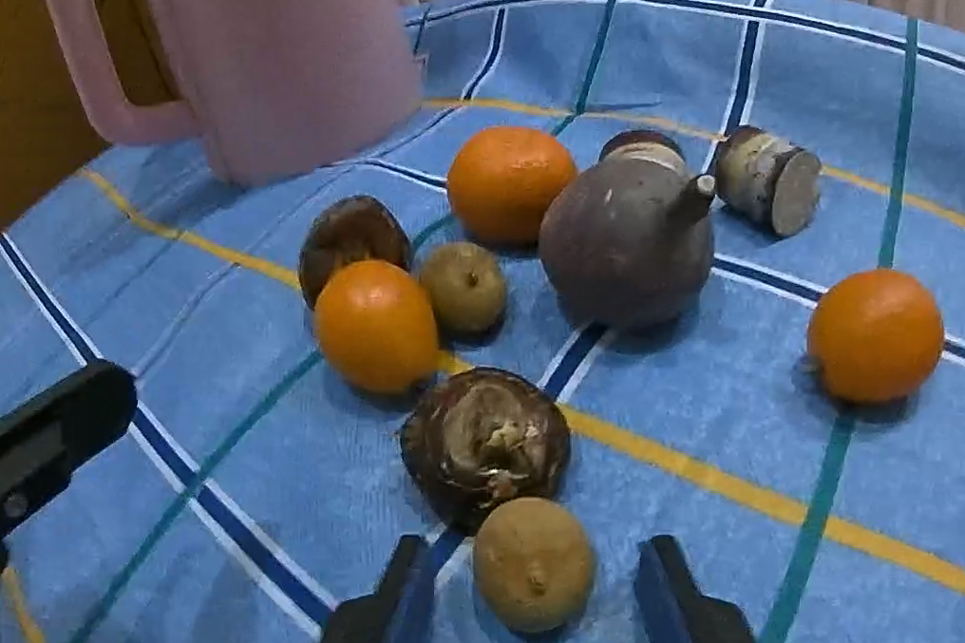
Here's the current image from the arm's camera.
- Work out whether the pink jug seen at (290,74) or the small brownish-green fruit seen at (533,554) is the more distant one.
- The pink jug
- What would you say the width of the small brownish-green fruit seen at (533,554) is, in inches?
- 1in
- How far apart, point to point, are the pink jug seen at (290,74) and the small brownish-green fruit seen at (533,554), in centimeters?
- 27cm
